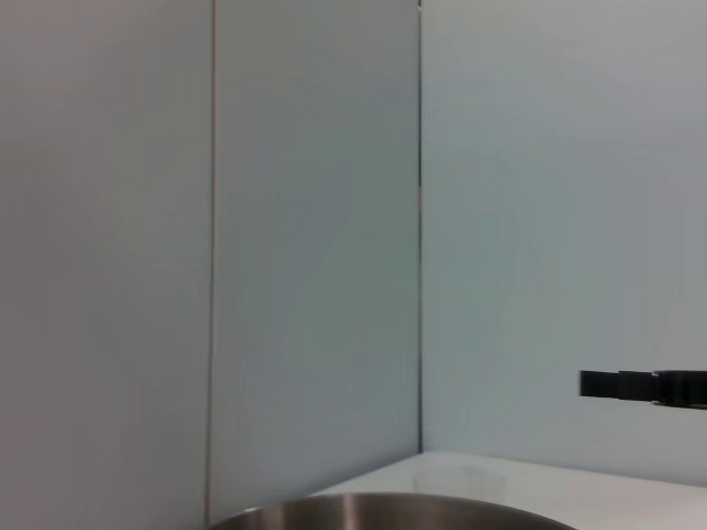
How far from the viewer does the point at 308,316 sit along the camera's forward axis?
766 millimetres

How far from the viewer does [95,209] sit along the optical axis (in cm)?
55.0

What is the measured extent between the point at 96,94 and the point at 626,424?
2.227 ft

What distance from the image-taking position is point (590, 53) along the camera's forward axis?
2.809 ft

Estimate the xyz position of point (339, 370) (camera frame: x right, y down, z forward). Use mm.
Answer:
(-8, 124, 810)

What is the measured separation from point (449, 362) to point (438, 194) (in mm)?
239

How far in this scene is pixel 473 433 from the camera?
911 mm

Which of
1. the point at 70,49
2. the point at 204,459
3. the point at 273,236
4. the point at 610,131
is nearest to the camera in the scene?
the point at 70,49

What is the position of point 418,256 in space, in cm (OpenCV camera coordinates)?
(10.4, -1.6, 96.9)

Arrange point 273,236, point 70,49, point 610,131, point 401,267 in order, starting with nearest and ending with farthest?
point 70,49 → point 273,236 → point 610,131 → point 401,267

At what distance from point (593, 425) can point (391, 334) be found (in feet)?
0.896

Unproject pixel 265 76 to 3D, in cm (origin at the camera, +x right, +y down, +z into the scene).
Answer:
(-8.6, -20.6, 72.5)

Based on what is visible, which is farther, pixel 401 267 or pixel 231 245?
pixel 401 267

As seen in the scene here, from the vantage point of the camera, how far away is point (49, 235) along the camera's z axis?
1.699 feet

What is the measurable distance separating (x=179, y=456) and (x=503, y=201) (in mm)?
535

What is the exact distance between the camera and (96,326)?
54.7 cm

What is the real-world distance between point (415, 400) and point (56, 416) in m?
0.540

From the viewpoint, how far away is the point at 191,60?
25.19 inches

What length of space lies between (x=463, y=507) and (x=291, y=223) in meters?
0.418

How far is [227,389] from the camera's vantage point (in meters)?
0.659

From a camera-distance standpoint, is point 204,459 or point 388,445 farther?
point 388,445

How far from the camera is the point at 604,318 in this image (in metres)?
0.827
